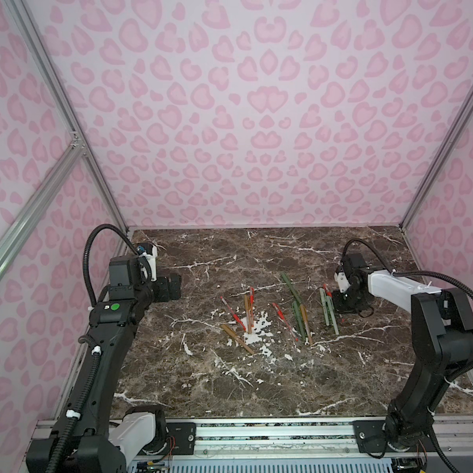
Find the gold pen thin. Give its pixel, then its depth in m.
(303, 307), 0.986 m
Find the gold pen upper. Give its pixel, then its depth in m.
(247, 299), 1.004 m
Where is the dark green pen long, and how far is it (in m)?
(282, 273), 1.070 m
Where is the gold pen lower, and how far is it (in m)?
(230, 332), 0.932 m
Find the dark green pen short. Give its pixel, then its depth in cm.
(296, 309), 97.4 cm
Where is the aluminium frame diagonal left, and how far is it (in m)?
(47, 187), 0.787 m
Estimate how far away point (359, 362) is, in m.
0.876
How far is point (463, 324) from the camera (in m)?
0.511
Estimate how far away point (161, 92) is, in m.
0.875
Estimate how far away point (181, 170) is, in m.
1.067
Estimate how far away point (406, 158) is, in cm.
103.4
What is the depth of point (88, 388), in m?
0.434
